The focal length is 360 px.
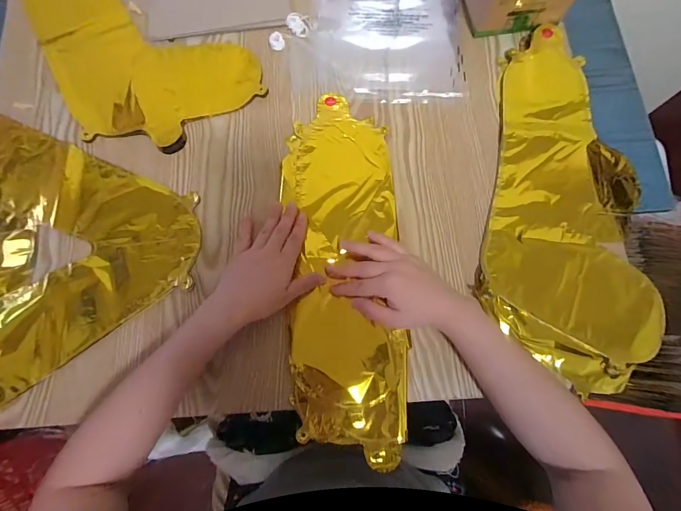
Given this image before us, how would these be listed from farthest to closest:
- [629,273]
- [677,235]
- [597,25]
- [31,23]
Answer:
[677,235] → [597,25] → [31,23] → [629,273]

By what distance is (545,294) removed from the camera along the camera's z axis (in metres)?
0.42

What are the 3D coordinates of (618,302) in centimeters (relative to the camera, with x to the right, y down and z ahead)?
(32.7, 5.5, 42.1)

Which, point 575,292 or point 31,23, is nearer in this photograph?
point 575,292

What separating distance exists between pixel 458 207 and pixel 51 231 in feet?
1.65

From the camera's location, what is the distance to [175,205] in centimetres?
44.6

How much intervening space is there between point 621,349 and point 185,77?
25.54 inches

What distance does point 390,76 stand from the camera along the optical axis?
49.7 cm

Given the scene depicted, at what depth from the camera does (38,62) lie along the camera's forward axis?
49.0 centimetres

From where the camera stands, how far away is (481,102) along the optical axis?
489 mm

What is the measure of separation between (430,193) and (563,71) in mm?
252

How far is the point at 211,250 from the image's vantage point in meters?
0.43

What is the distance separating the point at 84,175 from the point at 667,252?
1.00 metres

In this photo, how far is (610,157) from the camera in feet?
1.56

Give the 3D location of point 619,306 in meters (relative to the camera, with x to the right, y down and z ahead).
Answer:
(0.328, 0.060, 0.421)

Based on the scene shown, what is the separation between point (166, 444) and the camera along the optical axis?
82.2cm

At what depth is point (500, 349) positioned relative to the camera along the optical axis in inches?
15.33

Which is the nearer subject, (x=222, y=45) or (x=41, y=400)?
(x=41, y=400)

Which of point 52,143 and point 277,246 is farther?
point 52,143

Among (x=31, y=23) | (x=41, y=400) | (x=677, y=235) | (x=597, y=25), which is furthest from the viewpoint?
(x=677, y=235)

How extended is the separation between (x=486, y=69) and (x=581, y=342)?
380 mm

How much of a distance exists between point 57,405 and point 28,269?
0.16 meters

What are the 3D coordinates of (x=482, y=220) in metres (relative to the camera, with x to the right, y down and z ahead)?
(0.177, -0.044, 0.445)
